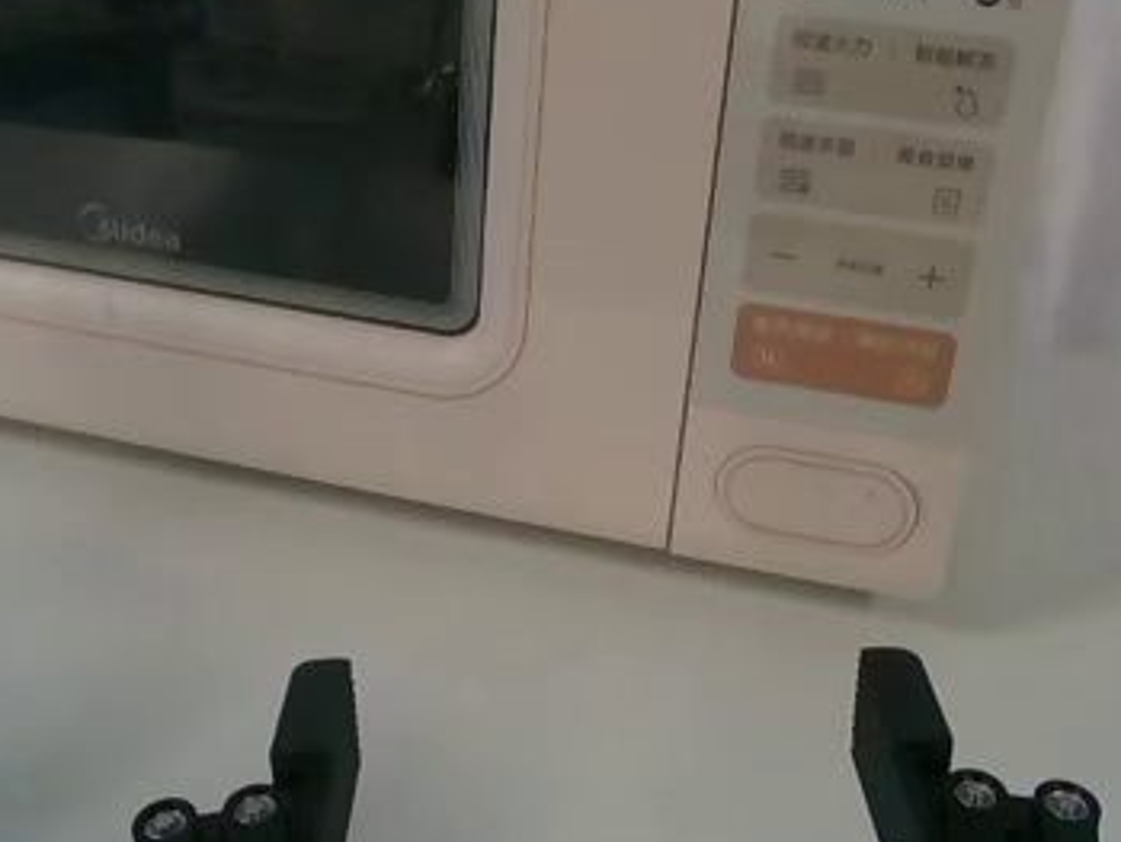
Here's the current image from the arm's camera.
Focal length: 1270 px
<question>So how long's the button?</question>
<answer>close to 5.7 centimetres</answer>
